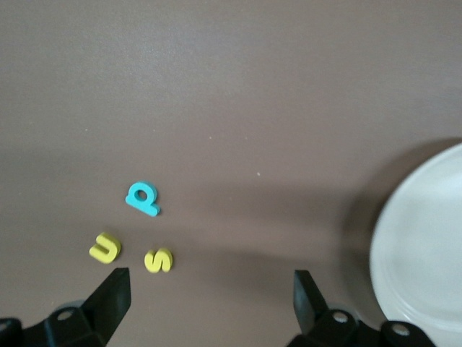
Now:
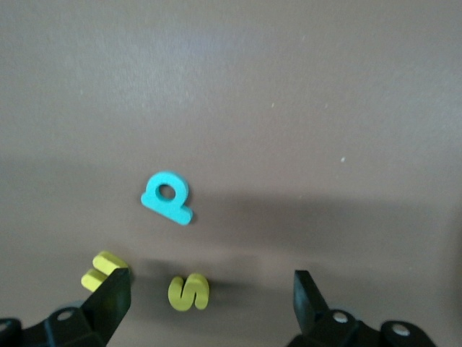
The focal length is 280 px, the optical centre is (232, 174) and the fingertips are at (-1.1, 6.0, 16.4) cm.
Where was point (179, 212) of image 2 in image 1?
[150, 208]
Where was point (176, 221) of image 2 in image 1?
[148, 214]
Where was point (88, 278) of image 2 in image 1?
[93, 250]
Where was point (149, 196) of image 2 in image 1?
[130, 197]
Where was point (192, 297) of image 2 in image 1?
[160, 263]
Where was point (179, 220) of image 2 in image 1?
[150, 213]
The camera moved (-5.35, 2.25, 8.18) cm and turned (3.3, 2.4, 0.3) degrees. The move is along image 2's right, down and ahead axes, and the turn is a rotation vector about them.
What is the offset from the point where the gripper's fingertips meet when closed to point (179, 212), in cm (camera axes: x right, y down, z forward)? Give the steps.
Match in image 1: (150, 208)
Lens distortion: small
With the camera's turn undone = (150, 208) rotated by (-3.3, -2.4, -0.3) degrees = (137, 226)
Disparity in x = 137 − 179 = -42 px
Pixels from centre = 137 − 232 = -95 px
Depth = (focal length × move right − pixels from centre × move ahead) / disparity = (280 × (-5.35) − (-95) × 8.18) / (-42) = (-1498 − (-777.1)) / (-42) = -720.9 / (-42) = 17.2 cm
Right of the camera = (x − centre x) × depth / focal length = (179 − 232) × 17.2 / 280 = -3.3 cm
Down from the camera = (y − centre y) × depth / focal length = (212 − 174) × 17.2 / 280 = 2.3 cm
From the fingertips = (right, down, depth) − fingertips = (-3.3, 2.3, 17.2) − (-1.1, 6.0, 16.4) = (-2.2, -3.7, 0.8) cm
Is that point where the fingertips would close? no
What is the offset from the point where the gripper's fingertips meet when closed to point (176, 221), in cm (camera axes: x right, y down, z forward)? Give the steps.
Match in image 1: (148, 214)
Lens distortion: small
With the camera's turn undone = (148, 214) rotated by (-3.3, -2.4, -0.3) degrees = (134, 232)
Disparity in x = 134 − 176 = -42 px
Pixels from centre = 134 − 232 = -98 px
Depth = (focal length × move right − pixels from centre × move ahead) / disparity = (280 × (-5.35) − (-98) × 8.18) / (-42) = (-1498 − (-801.64)) / (-42) = -696.36 / (-42) = 16.6 cm
Right of the camera = (x − centre x) × depth / focal length = (176 − 232) × 16.6 / 280 = -3.3 cm
Down from the camera = (y − centre y) × depth / focal length = (221 − 174) × 16.6 / 280 = 2.8 cm
From the fingertips = (right, down, depth) − fingertips = (-3.3, 2.8, 16.6) − (-1.1, 6.0, 16.4) = (-2.2, -3.2, 0.2) cm
Is that point where the fingertips would close? no
